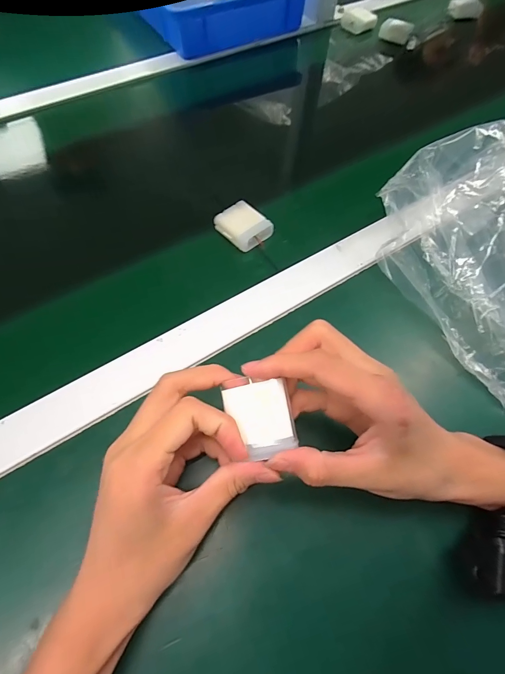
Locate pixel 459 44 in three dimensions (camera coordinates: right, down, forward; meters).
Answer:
(0.728, -1.028, 1.193)

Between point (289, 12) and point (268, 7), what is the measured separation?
0.048 metres

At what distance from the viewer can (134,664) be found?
20.2 centimetres

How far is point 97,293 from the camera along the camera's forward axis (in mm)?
384

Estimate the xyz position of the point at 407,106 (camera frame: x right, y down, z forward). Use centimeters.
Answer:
(66.9, -99.4, 146.5)

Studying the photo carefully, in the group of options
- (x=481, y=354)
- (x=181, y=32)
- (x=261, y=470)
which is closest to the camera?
(x=261, y=470)

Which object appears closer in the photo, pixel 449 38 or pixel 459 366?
pixel 459 366

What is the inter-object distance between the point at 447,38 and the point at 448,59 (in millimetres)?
65

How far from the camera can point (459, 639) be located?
221 mm

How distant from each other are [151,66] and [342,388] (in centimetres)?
60.3

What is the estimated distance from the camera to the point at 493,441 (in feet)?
0.811

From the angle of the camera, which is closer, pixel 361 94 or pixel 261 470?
pixel 261 470

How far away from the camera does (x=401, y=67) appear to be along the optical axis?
1.365 m

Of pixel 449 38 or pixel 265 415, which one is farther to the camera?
pixel 449 38

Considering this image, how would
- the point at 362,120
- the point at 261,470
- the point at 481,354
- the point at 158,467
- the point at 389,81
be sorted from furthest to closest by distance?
the point at 362,120, the point at 389,81, the point at 481,354, the point at 261,470, the point at 158,467

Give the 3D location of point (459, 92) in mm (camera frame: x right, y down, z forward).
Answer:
(798, -941, 1307)

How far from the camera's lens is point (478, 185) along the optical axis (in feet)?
1.049

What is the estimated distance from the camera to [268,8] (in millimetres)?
518

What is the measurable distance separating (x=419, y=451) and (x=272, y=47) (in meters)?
0.676

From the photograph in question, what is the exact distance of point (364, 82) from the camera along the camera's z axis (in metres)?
1.459

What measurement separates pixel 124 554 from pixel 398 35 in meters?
0.797

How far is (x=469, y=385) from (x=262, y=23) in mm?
604

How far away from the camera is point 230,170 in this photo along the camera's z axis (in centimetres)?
83.0
